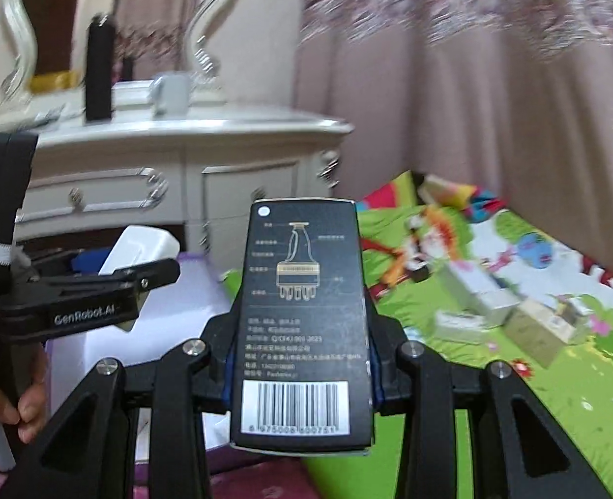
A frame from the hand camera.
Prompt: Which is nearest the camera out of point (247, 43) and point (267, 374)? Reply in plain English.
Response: Between point (247, 43) and point (267, 374), the one that comes first in depth is point (267, 374).

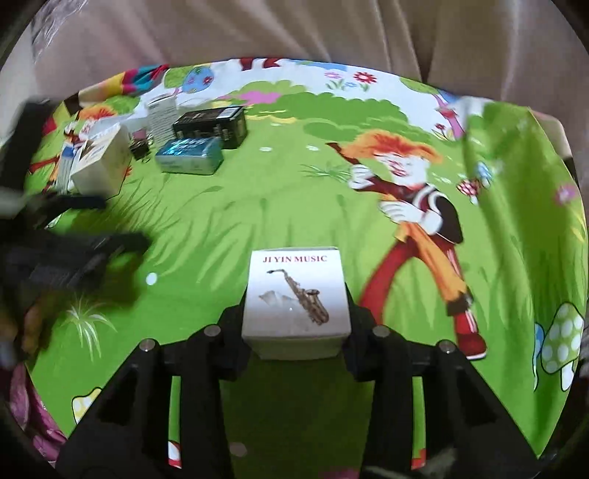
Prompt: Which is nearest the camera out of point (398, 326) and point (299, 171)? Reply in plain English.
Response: Between point (398, 326) and point (299, 171), the one that comes first in depth is point (398, 326).

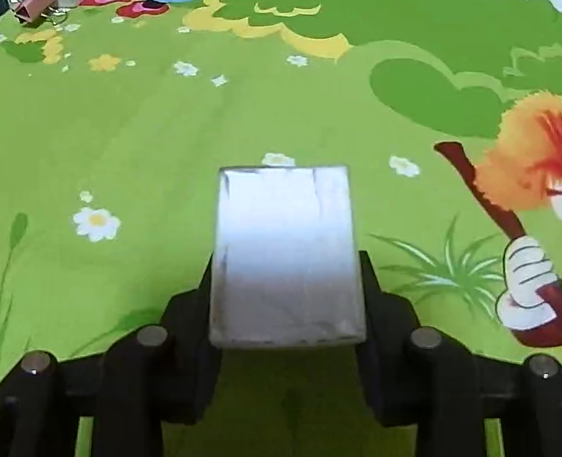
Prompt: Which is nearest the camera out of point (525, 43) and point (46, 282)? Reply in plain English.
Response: Between point (525, 43) and point (46, 282), the one that comes first in depth is point (46, 282).

